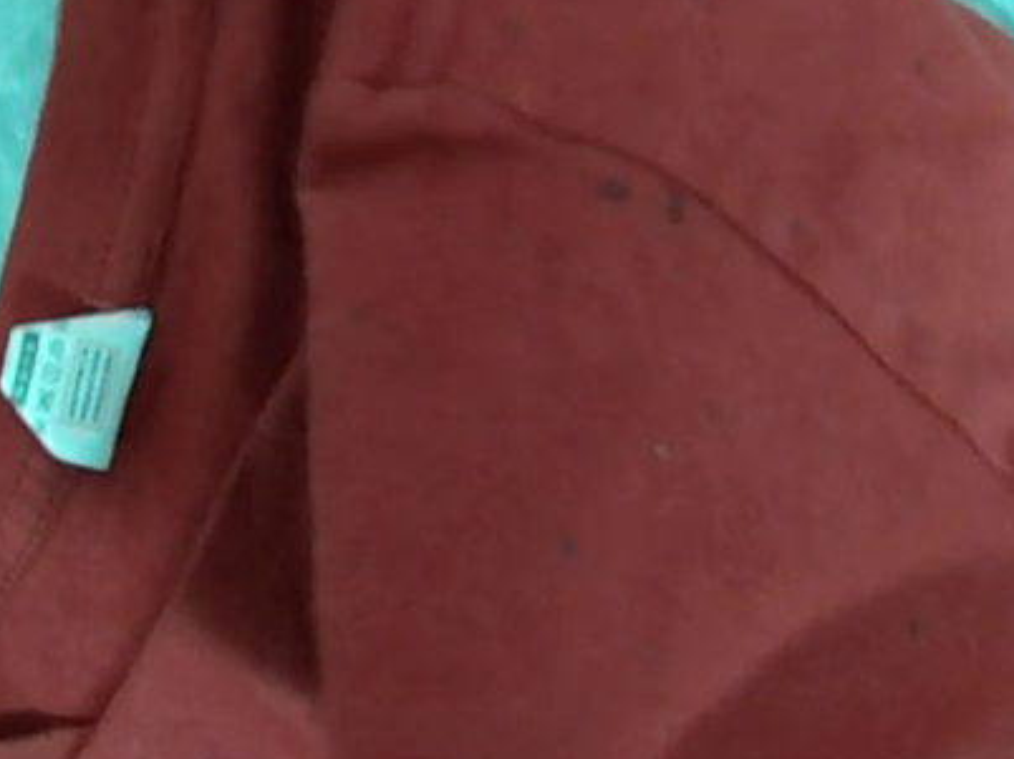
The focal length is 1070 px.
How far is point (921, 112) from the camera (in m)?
0.177
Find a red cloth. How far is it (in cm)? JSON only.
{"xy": [705, 498], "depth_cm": 18.0}
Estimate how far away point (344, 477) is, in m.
0.164
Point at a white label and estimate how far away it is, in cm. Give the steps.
Position in the image: (66, 374)
Endpoints: (45, 449), (84, 316)
Size in pixels = sqrt((84 - 45)^2 + (449 - 316)^2) = 139 px
Physical size ≈ 2.2 cm
Distance from the camera = focal length * physical size / size in pixels = 1070 * 2.2 / 139 = 16.9 cm
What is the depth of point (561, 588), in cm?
17.3
